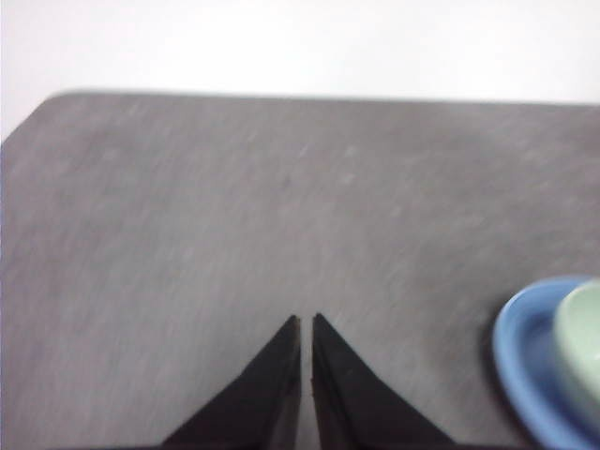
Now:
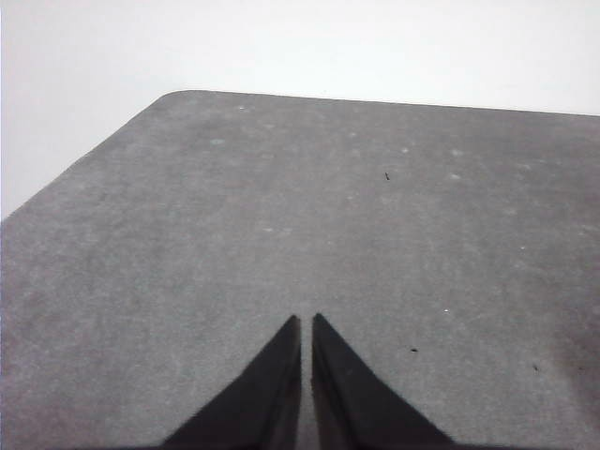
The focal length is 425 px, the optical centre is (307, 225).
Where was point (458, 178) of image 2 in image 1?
[351, 179]
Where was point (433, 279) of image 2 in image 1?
[327, 289]
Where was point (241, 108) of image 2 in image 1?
[133, 112]
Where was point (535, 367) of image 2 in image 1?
[409, 365]
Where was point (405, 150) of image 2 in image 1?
[302, 152]
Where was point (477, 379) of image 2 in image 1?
hidden
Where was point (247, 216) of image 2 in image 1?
[149, 240]
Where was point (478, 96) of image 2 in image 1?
[369, 88]
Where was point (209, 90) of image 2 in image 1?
[98, 88]
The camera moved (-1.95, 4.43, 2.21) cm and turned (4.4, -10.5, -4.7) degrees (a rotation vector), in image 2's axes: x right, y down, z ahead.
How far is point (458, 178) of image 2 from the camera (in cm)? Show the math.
In image 1: (351, 179)
Lens distortion: small
Without the rotation = (351, 179) rotated by (-4.4, 10.5, 4.7) degrees = (434, 218)
Disparity in y = 218 - 178 = 40 px
Pixels from centre = 218 - 225 = -7 px
Depth = (focal length · move down - pixels from centre · move ahead) / disparity = (425 · 4.43 - (-7) · 2.21) / 40 = (1882.75 - (-15.47)) / 40 = 1898.22 / 40 = 47.5 cm
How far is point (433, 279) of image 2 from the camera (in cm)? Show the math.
In image 1: (327, 289)
Lens distortion: small
Without the rotation = (327, 289) rotated by (-4.4, 10.5, 4.7) degrees = (401, 330)
Disparity in y = 330 - 279 = 51 px
Pixels from centre = 330 - 225 = 105 px
Depth = (focal length · move down - pixels from centre · move ahead) / disparity = (425 · 4.43 - 105 · 2.21) / 51 = (1882.75 - 232.05) / 51 = 1650.7 / 51 = 32.4 cm
